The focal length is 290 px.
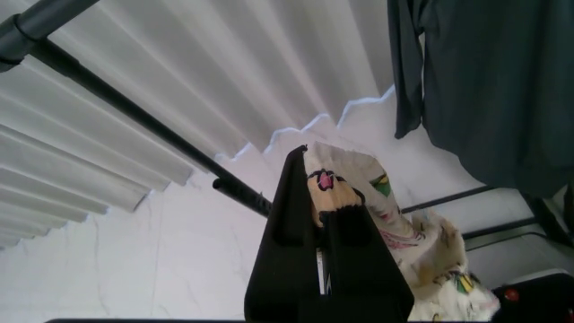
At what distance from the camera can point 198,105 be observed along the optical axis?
1233mm

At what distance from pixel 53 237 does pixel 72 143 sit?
3.534 ft

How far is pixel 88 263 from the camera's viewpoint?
5.639 feet

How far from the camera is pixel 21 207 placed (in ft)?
5.425

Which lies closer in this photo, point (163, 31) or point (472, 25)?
point (472, 25)

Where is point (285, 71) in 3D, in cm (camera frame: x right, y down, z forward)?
(0.0, -37.2, 117.8)

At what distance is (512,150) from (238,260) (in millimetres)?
1104

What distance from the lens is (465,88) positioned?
521 mm

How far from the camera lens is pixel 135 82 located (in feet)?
3.573

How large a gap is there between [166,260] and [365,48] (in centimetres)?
136.5

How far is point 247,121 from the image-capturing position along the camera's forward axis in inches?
53.92

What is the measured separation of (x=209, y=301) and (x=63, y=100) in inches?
40.00

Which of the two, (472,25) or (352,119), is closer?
(472,25)

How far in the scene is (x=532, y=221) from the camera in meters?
0.925

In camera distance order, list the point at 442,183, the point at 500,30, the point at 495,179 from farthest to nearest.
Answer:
1. the point at 442,183
2. the point at 495,179
3. the point at 500,30

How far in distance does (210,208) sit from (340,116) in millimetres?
809

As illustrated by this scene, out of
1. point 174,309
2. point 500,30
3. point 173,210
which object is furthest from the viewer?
point 173,210

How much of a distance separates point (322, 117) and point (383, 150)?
13.90 inches

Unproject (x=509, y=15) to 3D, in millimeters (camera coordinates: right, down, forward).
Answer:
(281, -186, 362)

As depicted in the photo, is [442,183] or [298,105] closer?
[442,183]

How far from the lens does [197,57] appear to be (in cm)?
104.2

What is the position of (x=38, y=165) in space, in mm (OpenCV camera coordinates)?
(-1211, 9, 1410)

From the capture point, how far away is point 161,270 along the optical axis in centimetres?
147.4
